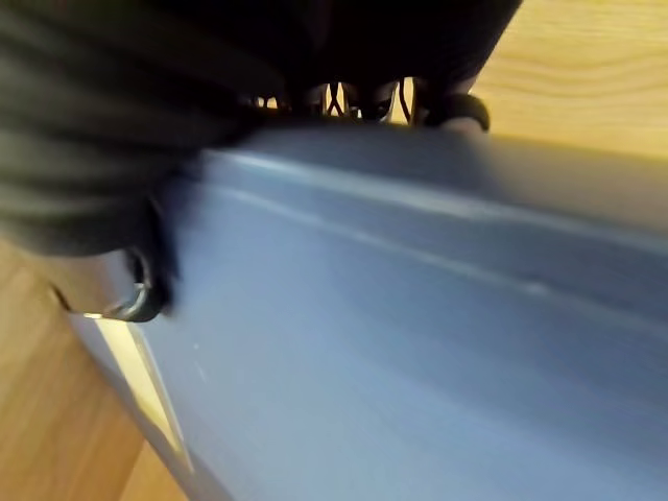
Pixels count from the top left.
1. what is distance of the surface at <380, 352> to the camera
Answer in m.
about 0.060 metres
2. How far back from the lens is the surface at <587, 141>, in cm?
about 20.6 centimetres
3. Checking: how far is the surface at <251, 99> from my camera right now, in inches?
about 2.7 inches
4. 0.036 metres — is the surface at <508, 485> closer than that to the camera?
no
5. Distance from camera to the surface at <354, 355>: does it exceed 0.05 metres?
yes
